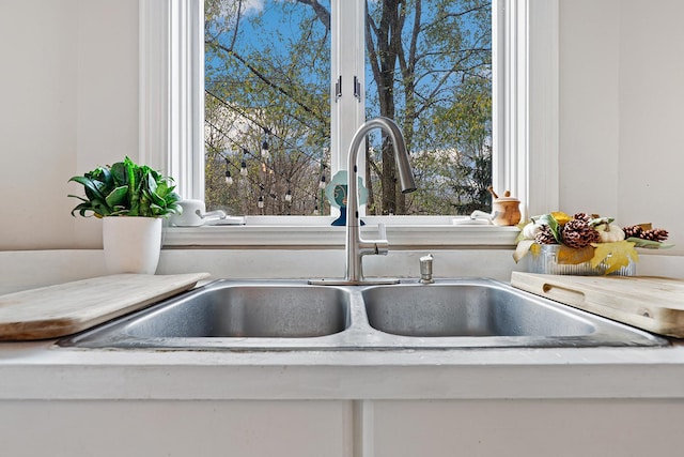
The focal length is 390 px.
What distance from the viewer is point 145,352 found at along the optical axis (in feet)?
1.55

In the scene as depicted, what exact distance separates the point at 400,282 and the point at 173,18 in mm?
1149

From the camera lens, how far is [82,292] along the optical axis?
74cm

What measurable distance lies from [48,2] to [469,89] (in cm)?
146

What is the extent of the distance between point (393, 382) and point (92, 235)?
1.21 m

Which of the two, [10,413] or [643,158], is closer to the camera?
[10,413]

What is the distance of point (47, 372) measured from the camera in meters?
0.43

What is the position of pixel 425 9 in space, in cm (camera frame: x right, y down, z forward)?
(32, -84, 150)

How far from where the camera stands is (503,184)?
1454 mm

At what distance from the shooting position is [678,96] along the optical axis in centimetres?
118

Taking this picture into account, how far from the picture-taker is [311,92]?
147 cm

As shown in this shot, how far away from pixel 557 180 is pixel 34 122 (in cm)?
169

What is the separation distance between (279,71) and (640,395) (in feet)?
4.69

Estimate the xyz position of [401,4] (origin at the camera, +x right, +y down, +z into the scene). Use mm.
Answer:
(227, -856, 1495)

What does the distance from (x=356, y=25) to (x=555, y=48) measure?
689 millimetres

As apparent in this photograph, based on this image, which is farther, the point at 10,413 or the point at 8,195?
the point at 8,195

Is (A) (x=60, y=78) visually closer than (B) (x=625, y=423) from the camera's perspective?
No

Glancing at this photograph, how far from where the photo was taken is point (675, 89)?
118cm

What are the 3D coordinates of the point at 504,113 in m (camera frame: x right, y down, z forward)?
(0.60, -0.42, 1.44)

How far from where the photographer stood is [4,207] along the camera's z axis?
3.98ft

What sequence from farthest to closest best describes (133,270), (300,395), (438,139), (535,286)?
(438,139)
(133,270)
(535,286)
(300,395)

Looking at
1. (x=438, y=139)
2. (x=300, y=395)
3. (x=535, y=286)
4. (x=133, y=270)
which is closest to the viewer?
(x=300, y=395)

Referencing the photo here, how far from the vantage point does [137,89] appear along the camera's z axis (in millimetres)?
1274
